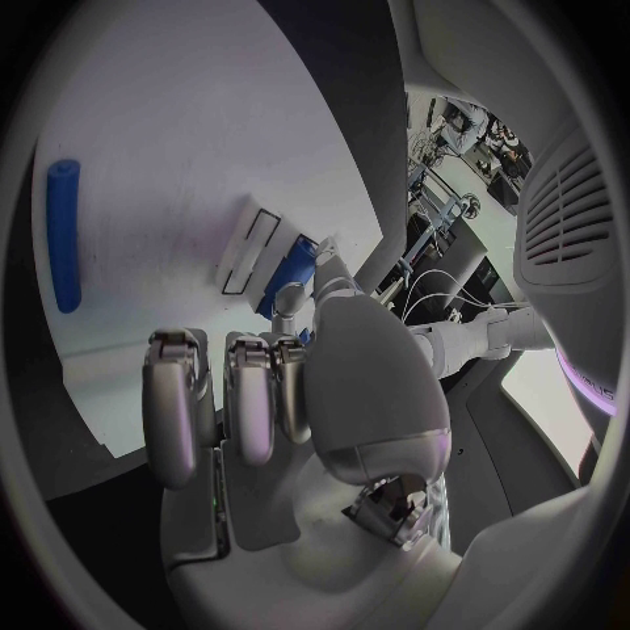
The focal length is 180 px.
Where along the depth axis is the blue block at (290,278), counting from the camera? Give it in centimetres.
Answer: roughly 13.1 centimetres
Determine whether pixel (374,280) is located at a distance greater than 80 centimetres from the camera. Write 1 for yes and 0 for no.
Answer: 0
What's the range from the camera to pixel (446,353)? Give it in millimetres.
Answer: roughly 328 millimetres
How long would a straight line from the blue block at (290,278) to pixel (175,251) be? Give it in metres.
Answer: roughly 0.080 metres
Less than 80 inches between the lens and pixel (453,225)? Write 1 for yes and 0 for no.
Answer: 1
